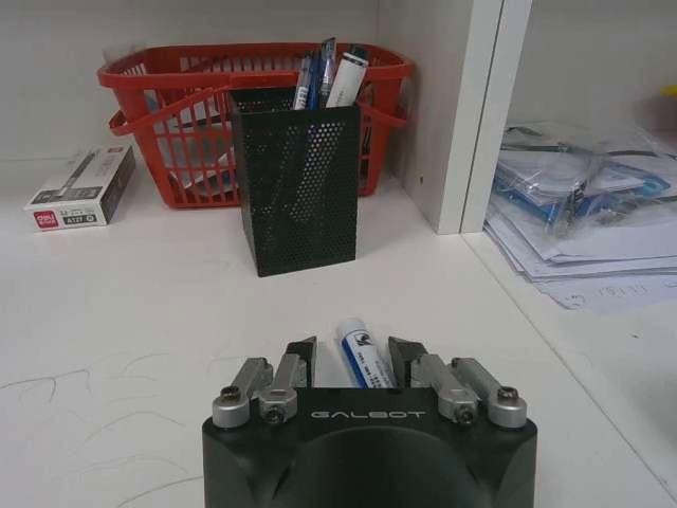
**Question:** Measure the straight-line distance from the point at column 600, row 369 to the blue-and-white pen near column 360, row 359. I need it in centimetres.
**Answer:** It's about 13.1 cm.

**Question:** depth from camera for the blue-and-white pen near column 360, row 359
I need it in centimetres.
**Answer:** 19.8 cm, roughly.

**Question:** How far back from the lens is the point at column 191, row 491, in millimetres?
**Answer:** Roughly 163 mm.

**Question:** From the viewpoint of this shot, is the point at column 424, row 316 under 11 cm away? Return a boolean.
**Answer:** False

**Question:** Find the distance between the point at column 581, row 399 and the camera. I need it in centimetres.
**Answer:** Looks like 20.2 cm.

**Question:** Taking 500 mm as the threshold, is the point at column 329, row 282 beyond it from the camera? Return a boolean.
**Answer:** False

